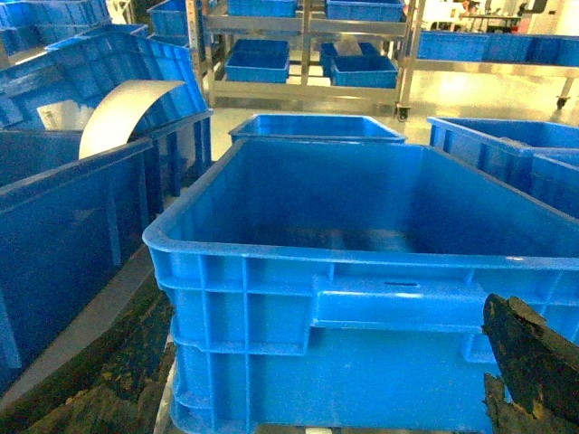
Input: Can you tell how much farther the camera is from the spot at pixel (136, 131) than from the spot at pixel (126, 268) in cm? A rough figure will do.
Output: 12 cm
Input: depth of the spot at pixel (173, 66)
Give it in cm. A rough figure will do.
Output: 80 cm
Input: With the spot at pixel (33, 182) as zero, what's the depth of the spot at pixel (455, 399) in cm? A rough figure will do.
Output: -5 cm
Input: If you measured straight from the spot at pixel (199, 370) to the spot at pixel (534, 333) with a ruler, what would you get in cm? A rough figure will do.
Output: 22 cm
